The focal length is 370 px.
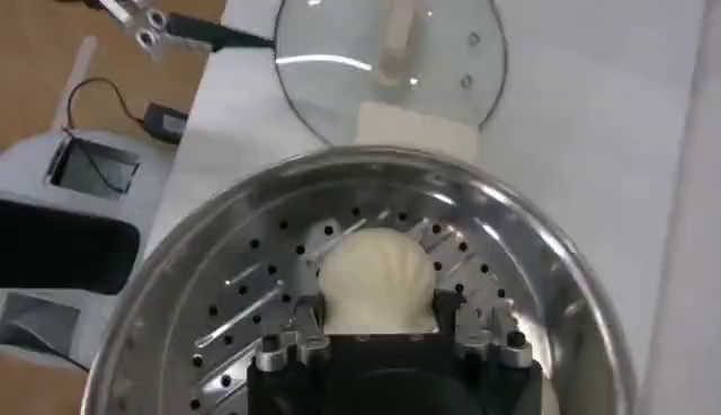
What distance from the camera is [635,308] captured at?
0.432 metres

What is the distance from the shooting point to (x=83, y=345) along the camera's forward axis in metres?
0.842

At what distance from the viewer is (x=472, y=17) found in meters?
0.450

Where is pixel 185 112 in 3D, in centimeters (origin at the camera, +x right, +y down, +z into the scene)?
(-54.7, -30.9, 112.3)

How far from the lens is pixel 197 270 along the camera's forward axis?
9.99 inches

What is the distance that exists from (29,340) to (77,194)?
0.350 meters

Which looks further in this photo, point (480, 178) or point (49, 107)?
point (49, 107)

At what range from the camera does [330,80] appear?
0.435 meters

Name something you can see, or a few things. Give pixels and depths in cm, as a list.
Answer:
- steamed baozi (374, 282): 18.4 cm

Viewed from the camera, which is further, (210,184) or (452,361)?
(210,184)

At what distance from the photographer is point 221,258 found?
10.24 inches

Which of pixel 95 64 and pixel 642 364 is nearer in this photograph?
pixel 642 364

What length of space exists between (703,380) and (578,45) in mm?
401

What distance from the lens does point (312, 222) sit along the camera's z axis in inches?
10.66

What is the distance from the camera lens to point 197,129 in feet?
1.399

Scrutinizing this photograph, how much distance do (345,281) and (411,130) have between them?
10.1 cm

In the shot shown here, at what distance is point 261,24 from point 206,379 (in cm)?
39.4

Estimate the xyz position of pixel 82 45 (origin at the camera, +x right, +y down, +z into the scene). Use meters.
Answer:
(-0.886, -0.527, 1.146)
